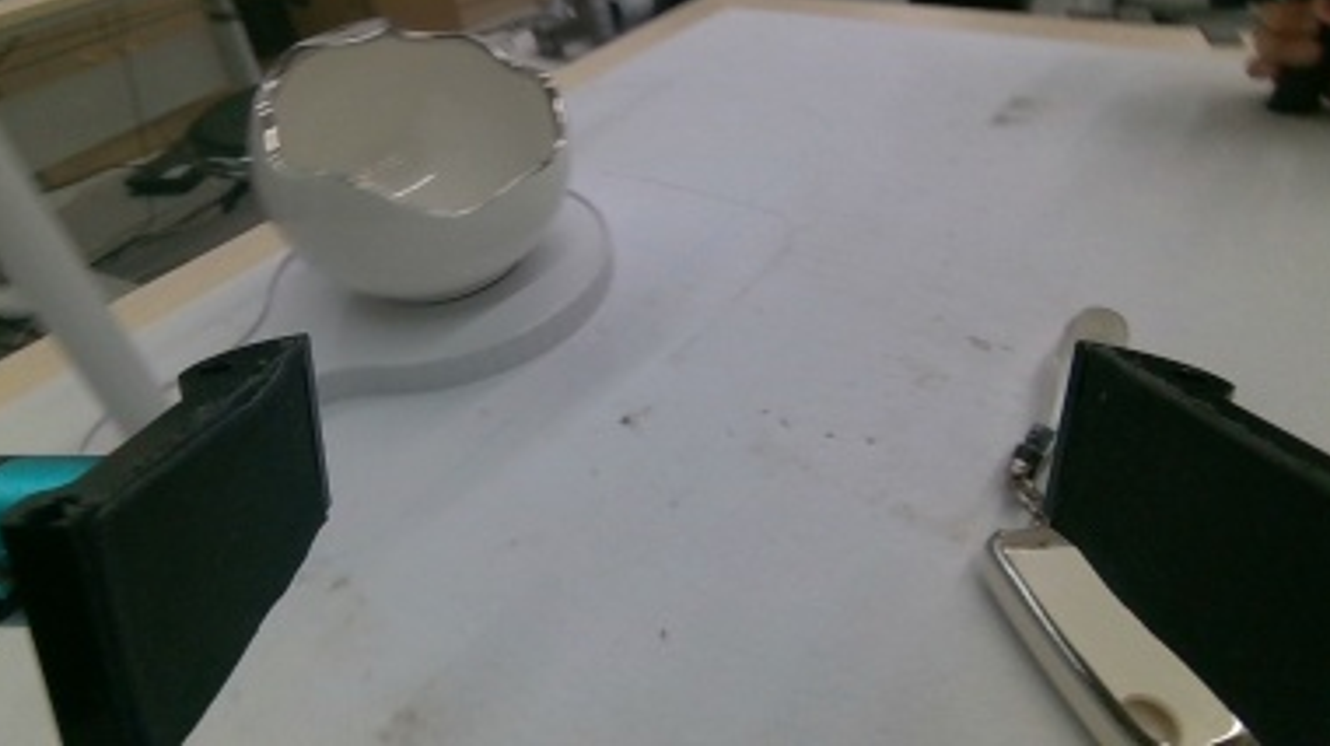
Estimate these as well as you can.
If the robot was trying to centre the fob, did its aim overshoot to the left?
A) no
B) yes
B) yes

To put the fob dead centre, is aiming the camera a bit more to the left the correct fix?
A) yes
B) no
B) no

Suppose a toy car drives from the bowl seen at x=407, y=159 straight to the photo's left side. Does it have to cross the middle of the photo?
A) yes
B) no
B) no

